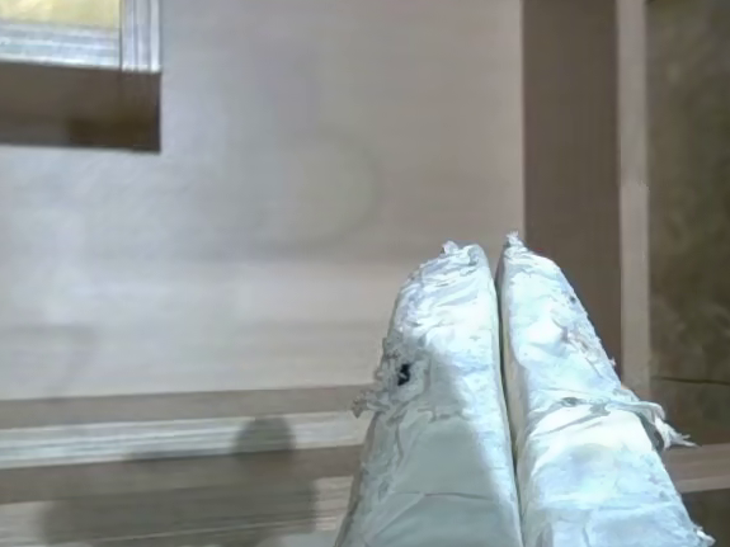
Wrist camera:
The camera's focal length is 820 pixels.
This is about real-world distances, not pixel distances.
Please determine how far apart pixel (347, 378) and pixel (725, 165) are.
284 mm
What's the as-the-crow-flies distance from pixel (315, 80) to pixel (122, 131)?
122 mm
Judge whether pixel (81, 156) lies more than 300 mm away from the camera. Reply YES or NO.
YES
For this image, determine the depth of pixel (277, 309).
511 mm
